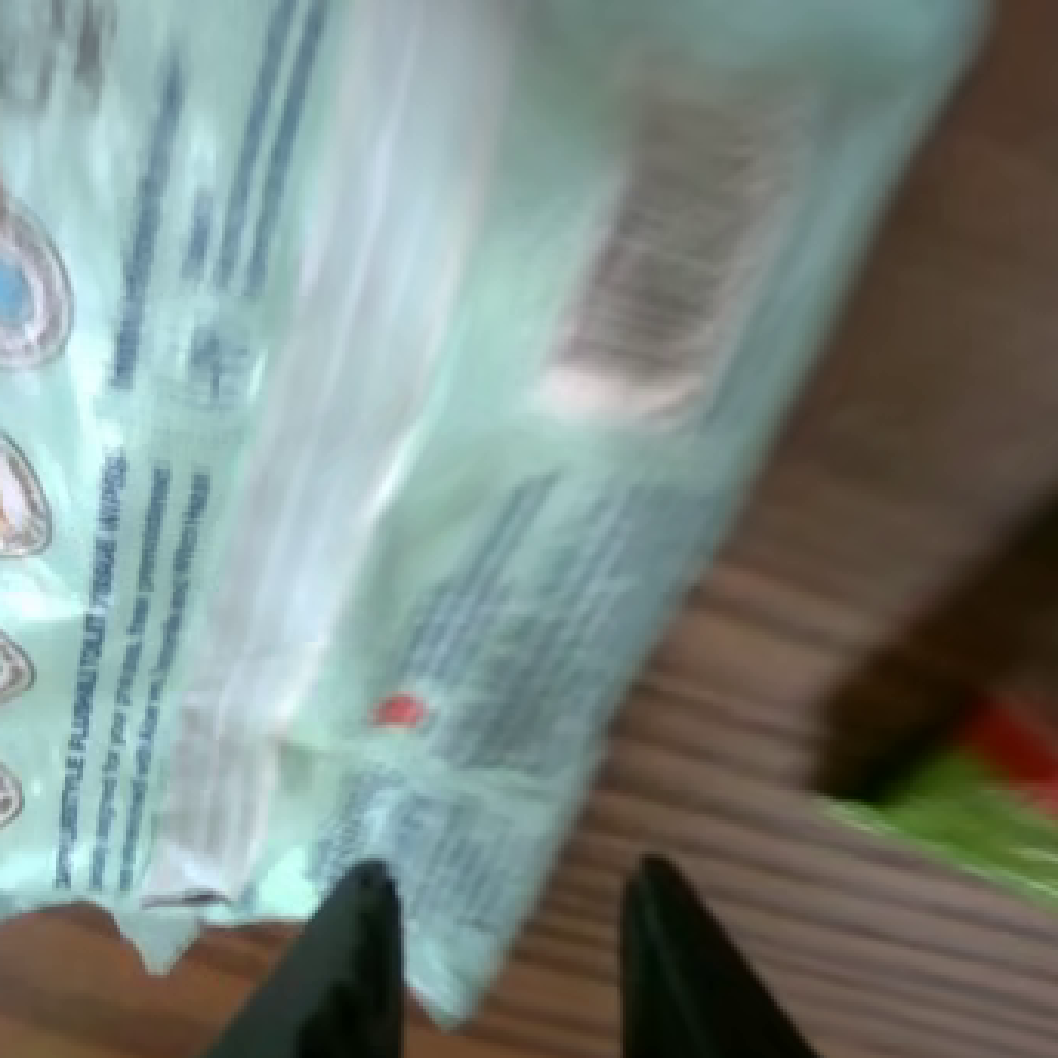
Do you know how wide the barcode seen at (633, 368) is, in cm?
1.5

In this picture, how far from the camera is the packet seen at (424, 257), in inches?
3.9

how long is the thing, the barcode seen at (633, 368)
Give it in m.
0.033

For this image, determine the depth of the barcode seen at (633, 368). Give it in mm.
106

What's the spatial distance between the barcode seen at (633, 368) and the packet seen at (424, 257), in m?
0.025

